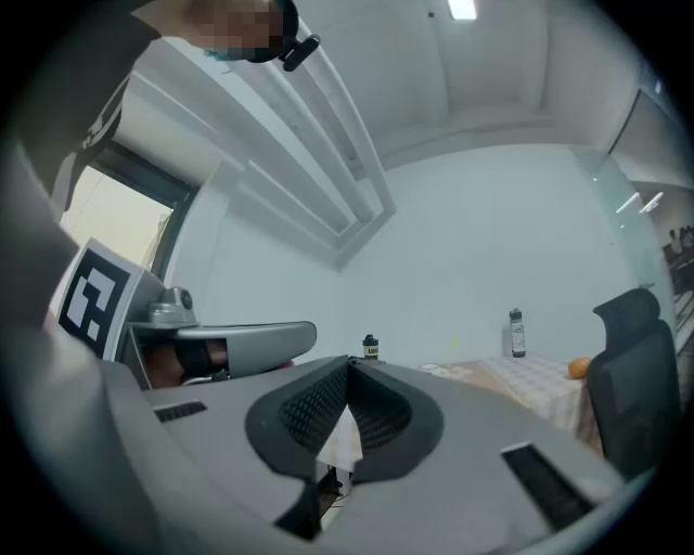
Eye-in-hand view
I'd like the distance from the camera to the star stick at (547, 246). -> I don't see any star stick in this image.
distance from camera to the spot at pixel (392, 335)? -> I'd say 102.6 centimeters.
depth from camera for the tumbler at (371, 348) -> I'd say 83.0 centimeters.
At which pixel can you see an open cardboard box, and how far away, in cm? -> I can't find the open cardboard box in this picture.
